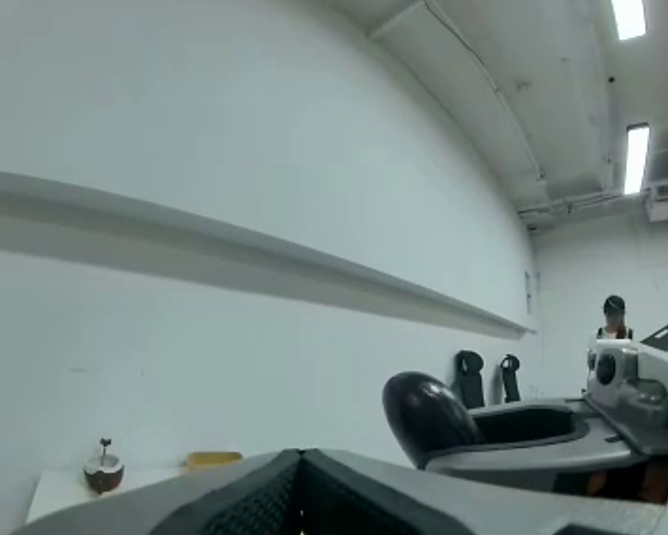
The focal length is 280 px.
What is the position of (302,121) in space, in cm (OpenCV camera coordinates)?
(-11.6, -58.9, 110.2)

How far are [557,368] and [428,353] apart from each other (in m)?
3.306

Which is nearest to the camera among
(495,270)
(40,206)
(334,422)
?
(40,206)

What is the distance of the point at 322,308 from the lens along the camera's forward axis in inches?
46.58

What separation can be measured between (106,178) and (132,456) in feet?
2.557

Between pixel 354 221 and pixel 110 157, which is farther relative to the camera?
pixel 354 221

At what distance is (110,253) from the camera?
0.674 m

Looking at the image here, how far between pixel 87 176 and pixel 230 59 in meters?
0.700

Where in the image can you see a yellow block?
(213, 460)

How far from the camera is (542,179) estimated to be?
2.820 m

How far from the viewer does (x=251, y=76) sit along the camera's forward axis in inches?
38.33

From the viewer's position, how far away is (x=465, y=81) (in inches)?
81.98

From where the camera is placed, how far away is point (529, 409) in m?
0.156

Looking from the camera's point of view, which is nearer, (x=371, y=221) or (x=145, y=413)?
(x=145, y=413)

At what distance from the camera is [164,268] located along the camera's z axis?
778mm

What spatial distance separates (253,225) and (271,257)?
0.222 m

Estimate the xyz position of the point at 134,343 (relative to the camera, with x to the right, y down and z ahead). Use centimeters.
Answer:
(-56.5, 20.5, 66.9)

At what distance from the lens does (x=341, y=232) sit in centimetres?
112.3

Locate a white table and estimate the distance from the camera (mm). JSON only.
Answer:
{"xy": [61, 496], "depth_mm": 338}
